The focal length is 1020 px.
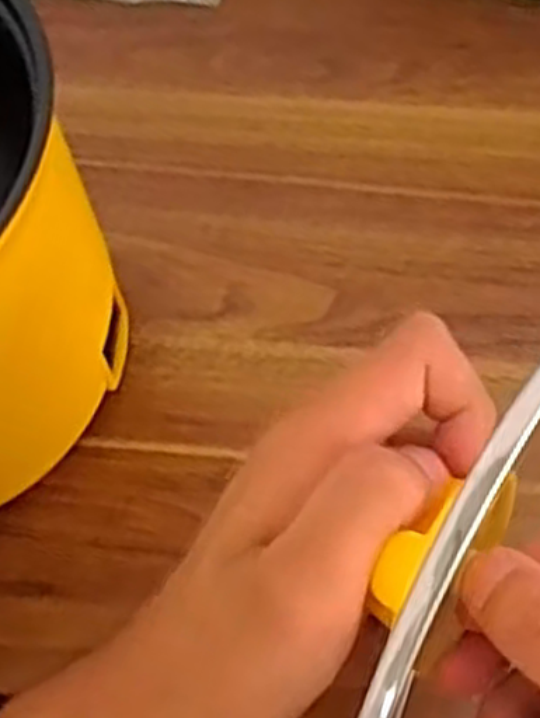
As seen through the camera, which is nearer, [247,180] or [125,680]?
[125,680]

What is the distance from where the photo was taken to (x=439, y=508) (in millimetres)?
242

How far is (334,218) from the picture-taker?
1.355 feet

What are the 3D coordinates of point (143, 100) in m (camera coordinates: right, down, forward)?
(-0.053, -0.110, 0.456)

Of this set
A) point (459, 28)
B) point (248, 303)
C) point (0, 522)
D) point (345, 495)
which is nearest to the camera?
point (345, 495)

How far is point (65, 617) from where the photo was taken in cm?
34.9

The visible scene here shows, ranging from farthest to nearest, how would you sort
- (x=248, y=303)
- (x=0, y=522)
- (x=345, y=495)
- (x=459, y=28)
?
(x=459, y=28), (x=248, y=303), (x=0, y=522), (x=345, y=495)

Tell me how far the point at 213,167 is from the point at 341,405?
0.218 meters

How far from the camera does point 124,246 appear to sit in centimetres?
41.6

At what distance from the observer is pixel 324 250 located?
406mm

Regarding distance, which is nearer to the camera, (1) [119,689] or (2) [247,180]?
(1) [119,689]

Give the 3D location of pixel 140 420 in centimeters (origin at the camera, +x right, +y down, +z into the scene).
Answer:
(-4.7, 2.3, 38.2)

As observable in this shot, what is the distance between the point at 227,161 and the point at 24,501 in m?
0.166

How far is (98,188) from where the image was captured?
0.432 metres

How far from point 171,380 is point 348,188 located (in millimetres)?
107

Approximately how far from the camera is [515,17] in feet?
1.498

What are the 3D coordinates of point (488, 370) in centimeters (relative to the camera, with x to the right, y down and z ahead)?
(8.4, 0.4, 38.6)

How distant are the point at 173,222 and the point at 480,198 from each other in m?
0.123

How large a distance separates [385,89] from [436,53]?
30 mm

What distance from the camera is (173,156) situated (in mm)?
441

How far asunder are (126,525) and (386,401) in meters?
0.150

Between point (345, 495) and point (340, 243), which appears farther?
point (340, 243)

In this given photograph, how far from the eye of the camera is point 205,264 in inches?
16.20
